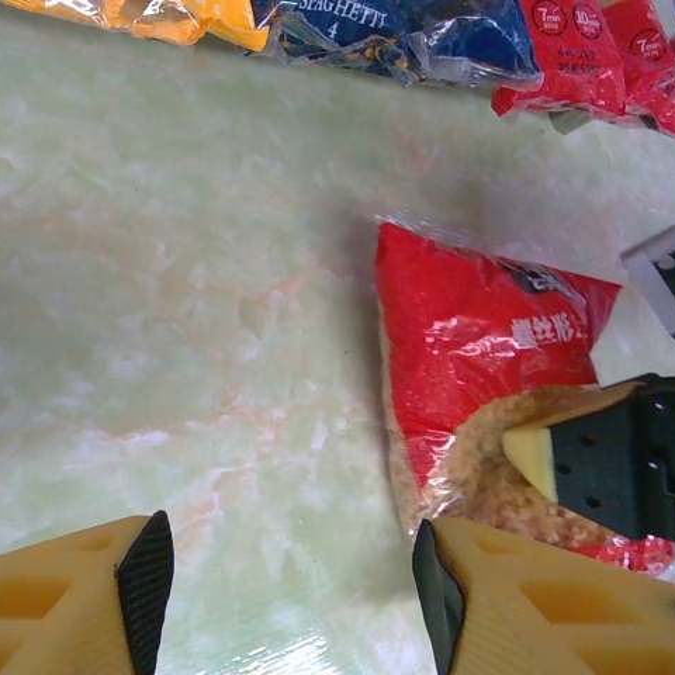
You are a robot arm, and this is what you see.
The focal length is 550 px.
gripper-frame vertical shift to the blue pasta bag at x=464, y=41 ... 6.8 cm up.
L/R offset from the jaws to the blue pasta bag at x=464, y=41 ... 7.1 cm to the right.
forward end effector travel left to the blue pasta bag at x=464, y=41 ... 20.3 cm.
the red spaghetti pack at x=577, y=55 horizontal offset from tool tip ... 14.4 cm to the right.
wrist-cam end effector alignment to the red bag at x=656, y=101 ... 21.8 cm to the right, 3.5 cm up.
